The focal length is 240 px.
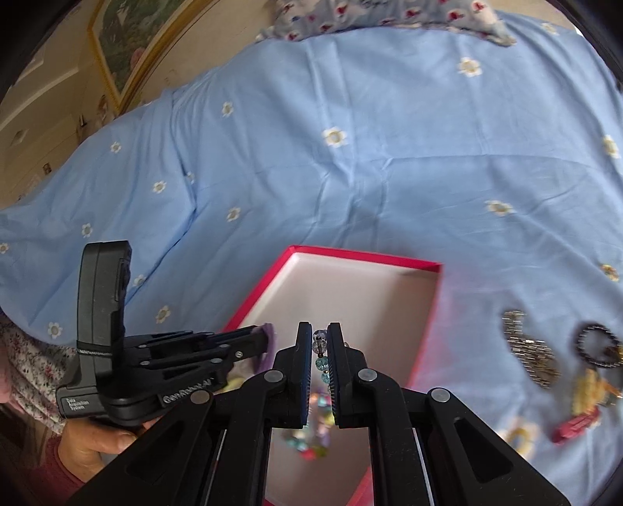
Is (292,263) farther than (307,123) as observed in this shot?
No

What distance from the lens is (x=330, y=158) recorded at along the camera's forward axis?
17.40 inches

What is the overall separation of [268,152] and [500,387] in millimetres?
592

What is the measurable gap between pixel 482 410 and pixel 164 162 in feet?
3.213

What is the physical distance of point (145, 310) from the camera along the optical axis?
46.3 centimetres

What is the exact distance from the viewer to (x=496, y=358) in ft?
0.535

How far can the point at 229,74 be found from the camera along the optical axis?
1.499 feet

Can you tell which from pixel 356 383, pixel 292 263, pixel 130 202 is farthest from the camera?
pixel 130 202

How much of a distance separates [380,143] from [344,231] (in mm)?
191

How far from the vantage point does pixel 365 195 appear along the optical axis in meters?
0.428

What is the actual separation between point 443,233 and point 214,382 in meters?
0.306

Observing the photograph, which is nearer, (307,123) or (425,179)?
(425,179)

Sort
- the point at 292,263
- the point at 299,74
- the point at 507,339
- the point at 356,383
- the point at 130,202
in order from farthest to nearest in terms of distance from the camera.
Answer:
the point at 130,202, the point at 299,74, the point at 292,263, the point at 507,339, the point at 356,383

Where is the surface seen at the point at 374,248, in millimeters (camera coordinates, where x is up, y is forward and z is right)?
(26, 330, 82)

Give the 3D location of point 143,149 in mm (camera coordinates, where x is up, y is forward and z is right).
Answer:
(429, 625, -627)

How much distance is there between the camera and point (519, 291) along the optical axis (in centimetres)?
18.8

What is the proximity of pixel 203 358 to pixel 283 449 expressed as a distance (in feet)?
0.389

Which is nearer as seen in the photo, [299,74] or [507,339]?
[507,339]

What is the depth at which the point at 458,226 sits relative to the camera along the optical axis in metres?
0.284

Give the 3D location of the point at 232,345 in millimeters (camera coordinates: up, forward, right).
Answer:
(-60, 172, -65)

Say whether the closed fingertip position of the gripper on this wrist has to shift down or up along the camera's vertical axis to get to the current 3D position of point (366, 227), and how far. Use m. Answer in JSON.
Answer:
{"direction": "up", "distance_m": 0.100}

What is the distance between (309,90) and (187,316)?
513 millimetres

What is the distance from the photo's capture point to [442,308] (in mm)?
227

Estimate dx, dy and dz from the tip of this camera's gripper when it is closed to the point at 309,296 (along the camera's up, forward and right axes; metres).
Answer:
(0.000, 0.175, -0.010)

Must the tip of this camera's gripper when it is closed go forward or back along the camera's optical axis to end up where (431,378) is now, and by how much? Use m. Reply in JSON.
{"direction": "forward", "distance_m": 0.051}

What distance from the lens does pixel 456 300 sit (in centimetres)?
22.5

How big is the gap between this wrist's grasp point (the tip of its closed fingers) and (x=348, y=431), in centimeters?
11.6
